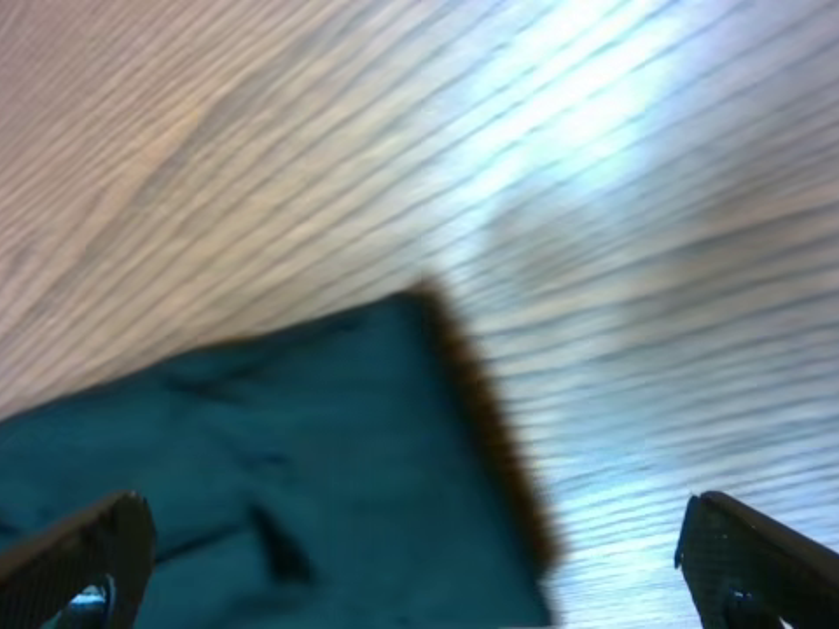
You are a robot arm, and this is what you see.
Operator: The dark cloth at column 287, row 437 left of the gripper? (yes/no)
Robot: yes
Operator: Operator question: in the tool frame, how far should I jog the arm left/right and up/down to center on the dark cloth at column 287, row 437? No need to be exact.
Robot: left: 2 inches, down: 3 inches
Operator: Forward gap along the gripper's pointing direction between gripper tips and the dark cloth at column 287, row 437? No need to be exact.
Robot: approximately 5 inches
